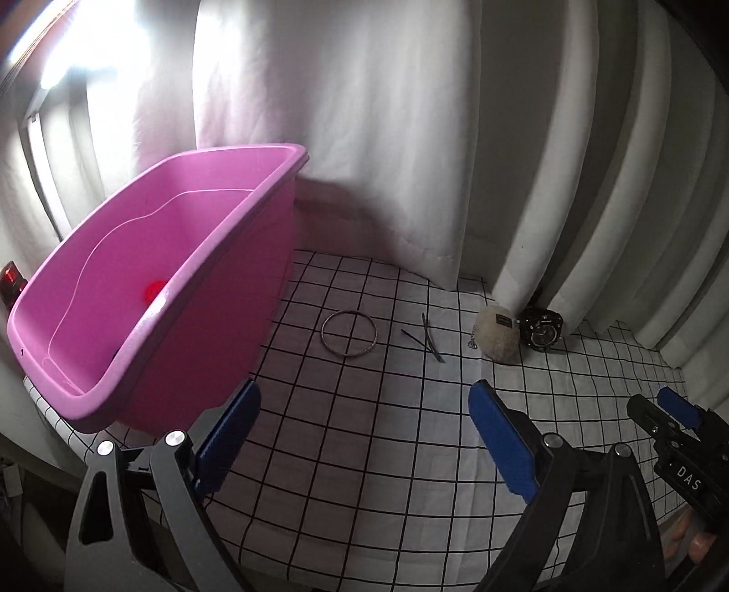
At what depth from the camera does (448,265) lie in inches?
14.55

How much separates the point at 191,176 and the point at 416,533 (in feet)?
1.75

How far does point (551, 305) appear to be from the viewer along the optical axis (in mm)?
350

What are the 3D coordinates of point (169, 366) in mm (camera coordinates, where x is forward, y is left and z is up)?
(144, 125, -40)

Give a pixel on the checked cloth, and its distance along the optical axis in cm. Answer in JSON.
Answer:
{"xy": [365, 456], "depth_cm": 25.0}

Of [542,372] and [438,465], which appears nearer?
[438,465]

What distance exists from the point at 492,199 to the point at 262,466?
1.398 feet

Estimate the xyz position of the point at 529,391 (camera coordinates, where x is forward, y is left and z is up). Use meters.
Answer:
(0.304, -0.210, -0.112)

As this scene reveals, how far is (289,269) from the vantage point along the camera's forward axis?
388 millimetres

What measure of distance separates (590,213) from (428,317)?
268 millimetres

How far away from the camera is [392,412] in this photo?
0.930ft

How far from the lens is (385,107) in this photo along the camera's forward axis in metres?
0.29

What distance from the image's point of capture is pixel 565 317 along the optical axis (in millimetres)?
334

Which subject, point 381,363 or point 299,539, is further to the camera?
point 381,363

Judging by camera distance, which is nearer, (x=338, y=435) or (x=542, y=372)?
(x=338, y=435)

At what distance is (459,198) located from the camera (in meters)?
0.29

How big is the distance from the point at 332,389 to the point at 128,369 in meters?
0.23

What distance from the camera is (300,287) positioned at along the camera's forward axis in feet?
1.30
